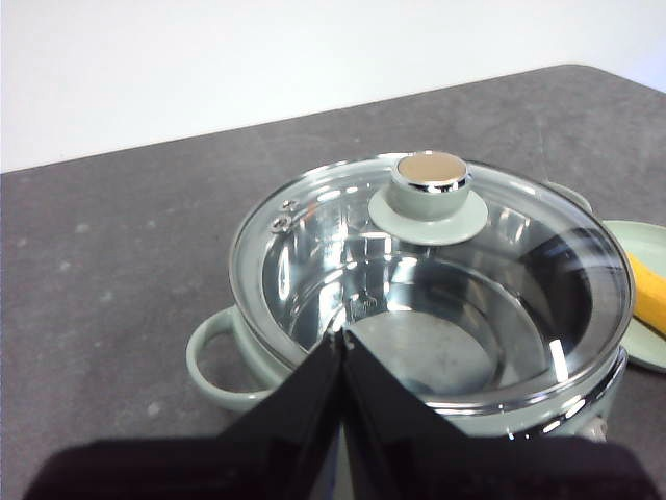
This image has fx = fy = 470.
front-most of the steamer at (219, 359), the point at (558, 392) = point at (558, 392)
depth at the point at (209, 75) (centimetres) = 71.8
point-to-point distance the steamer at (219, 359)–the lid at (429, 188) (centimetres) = 25.3
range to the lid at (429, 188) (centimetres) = 25.5
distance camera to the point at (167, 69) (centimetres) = 68.9
